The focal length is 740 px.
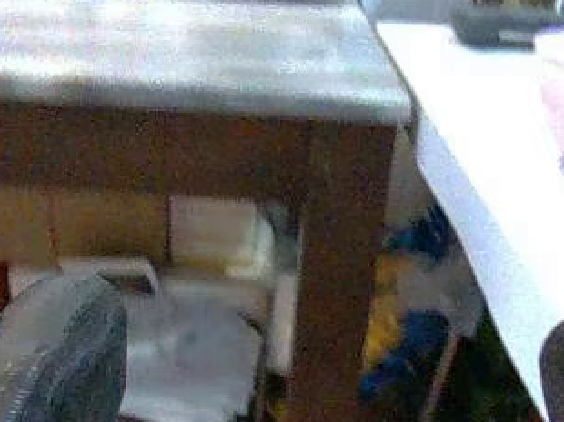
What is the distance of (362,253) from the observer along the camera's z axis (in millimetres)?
593

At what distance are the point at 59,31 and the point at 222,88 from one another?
0.200 m

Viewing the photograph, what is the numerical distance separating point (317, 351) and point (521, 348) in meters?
0.369

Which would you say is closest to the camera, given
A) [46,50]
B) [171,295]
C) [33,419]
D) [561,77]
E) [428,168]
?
[33,419]

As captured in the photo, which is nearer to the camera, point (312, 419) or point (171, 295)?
point (312, 419)

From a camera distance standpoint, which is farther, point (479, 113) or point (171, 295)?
point (171, 295)

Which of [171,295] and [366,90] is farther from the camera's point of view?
[171,295]

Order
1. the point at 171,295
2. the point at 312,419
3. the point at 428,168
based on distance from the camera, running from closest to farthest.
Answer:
the point at 428,168, the point at 312,419, the point at 171,295

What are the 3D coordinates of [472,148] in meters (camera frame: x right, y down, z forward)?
(0.111, -0.036, 0.434)

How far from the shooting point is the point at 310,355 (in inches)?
25.45

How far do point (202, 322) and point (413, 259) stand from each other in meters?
0.314

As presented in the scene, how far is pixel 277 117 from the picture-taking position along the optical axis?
1.805 feet

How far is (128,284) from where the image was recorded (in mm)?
1086

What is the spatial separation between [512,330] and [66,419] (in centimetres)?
25.4

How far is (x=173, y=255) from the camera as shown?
1160 millimetres

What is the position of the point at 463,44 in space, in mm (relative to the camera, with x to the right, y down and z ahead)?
(179, -163, 744)

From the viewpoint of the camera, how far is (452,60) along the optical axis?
0.664 metres

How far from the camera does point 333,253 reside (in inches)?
23.42

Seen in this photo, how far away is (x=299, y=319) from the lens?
0.629 metres

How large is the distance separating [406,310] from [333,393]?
0.881 feet

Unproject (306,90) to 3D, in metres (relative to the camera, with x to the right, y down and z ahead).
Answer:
(0.018, -0.083, 0.526)

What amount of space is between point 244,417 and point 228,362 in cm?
8.3

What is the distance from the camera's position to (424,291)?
0.924m
